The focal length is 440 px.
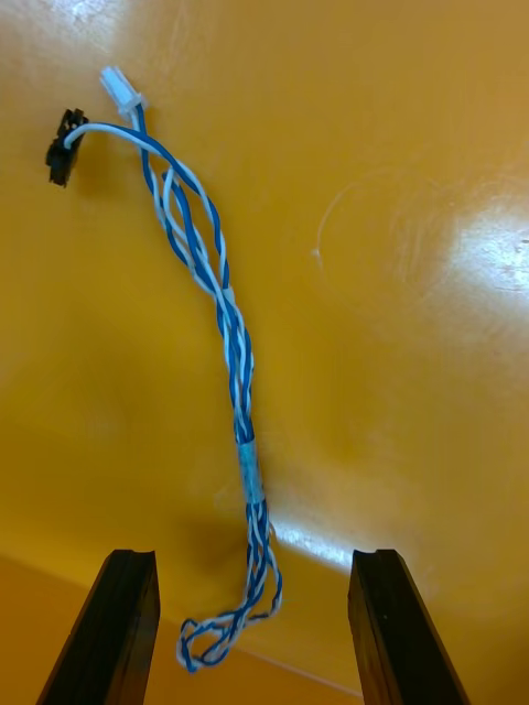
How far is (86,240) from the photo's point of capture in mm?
101

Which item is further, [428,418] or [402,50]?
[428,418]

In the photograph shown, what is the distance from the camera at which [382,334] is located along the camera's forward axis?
108 mm

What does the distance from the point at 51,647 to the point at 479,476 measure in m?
0.130

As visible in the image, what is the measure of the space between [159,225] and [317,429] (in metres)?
0.065

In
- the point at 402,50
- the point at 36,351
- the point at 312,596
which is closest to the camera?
the point at 402,50

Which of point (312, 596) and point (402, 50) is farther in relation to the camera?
point (312, 596)

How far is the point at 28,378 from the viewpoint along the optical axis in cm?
11.2

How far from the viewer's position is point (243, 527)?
0.128m

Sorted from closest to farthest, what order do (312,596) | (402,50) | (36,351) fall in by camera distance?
(402,50) < (36,351) < (312,596)

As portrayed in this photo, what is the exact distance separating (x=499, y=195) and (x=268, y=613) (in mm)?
137

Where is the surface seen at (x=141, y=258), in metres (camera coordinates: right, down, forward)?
(-0.027, -0.022, 0.102)

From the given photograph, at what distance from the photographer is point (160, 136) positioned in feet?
0.307

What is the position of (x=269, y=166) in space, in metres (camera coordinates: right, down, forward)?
(0.003, -0.041, 0.095)

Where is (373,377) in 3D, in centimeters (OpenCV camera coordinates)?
(3.0, 0.6, 11.1)

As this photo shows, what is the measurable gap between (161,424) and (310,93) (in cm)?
8.6

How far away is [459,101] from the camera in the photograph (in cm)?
9.1

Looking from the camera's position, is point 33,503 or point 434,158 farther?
point 33,503

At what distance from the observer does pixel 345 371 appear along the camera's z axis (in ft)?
0.364

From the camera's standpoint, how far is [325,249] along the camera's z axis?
101mm

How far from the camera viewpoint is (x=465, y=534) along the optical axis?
0.129 metres

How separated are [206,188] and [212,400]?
0.170 feet
